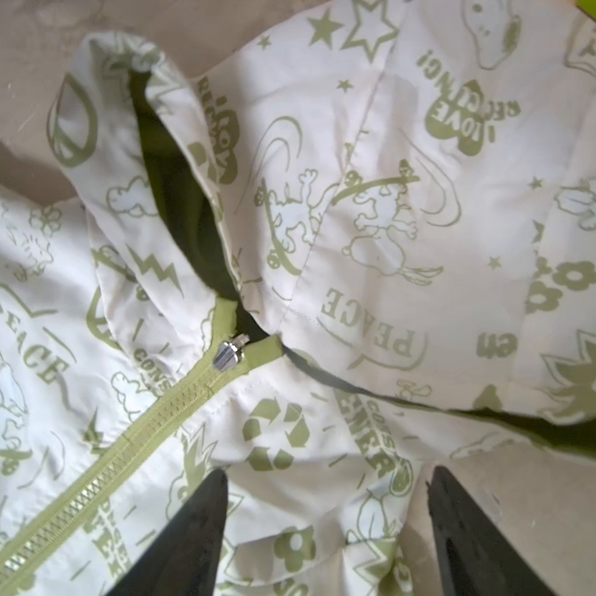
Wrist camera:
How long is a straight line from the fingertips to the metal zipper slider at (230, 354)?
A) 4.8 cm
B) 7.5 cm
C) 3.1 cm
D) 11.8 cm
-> B
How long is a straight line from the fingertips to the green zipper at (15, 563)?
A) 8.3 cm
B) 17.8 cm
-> B
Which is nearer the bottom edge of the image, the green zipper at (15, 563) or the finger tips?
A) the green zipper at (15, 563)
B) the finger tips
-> A
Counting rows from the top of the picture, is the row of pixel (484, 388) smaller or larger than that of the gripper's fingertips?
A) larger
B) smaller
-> B
